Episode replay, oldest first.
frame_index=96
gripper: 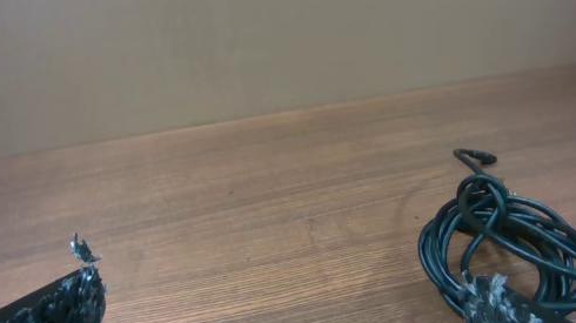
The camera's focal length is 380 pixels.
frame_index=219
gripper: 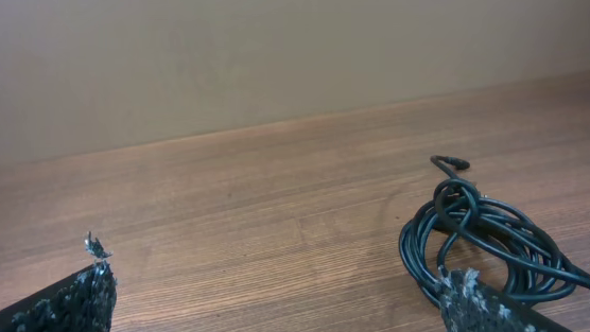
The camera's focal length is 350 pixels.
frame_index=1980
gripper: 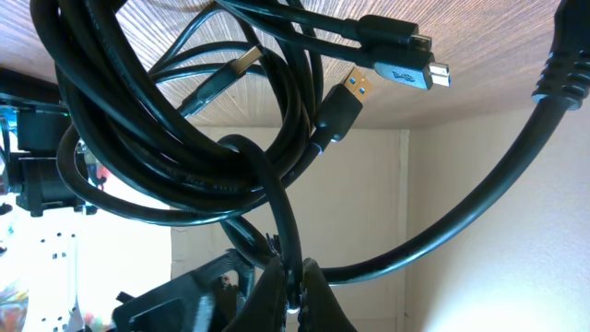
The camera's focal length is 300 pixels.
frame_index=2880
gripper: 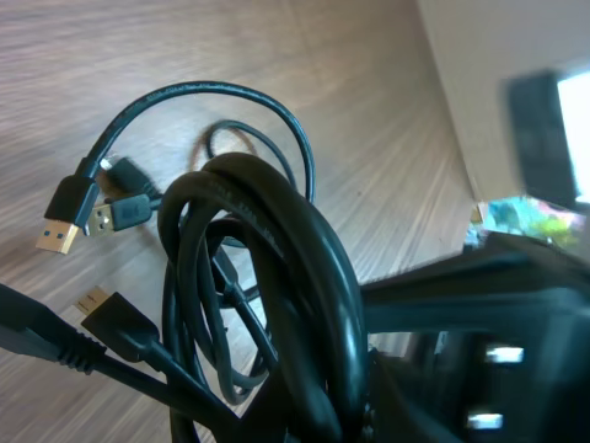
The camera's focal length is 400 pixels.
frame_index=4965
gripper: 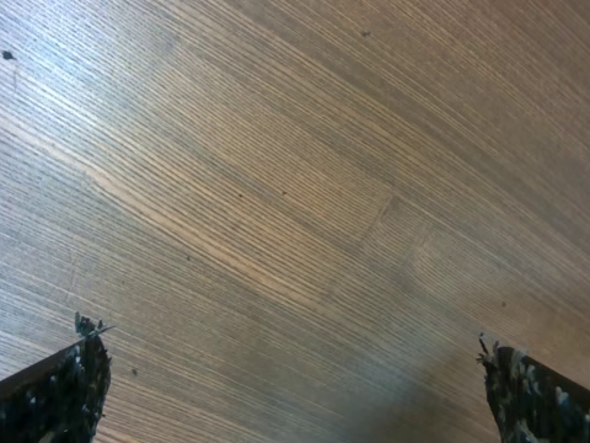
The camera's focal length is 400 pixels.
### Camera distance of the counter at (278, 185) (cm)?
Around 25.1cm

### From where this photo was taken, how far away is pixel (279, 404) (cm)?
Around 26.5cm

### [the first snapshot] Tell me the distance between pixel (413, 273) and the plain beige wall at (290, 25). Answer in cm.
Around 40.2cm

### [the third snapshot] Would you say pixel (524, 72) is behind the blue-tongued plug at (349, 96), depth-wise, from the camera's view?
Yes

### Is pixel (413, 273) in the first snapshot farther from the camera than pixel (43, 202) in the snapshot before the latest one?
Yes

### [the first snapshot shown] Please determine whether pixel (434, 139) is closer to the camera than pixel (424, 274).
No

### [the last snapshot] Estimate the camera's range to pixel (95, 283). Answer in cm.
Around 23.4cm

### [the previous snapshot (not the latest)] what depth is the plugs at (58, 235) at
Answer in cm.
Around 15.9cm

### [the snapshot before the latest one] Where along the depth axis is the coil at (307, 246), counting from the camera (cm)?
Around 7.3cm

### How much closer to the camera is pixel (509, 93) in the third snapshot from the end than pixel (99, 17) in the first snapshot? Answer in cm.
10.2cm

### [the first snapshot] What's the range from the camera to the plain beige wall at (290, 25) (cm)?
Around 56.7cm

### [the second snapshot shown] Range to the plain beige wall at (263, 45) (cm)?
Around 56.2cm

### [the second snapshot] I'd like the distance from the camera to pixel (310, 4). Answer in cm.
Around 54.6cm

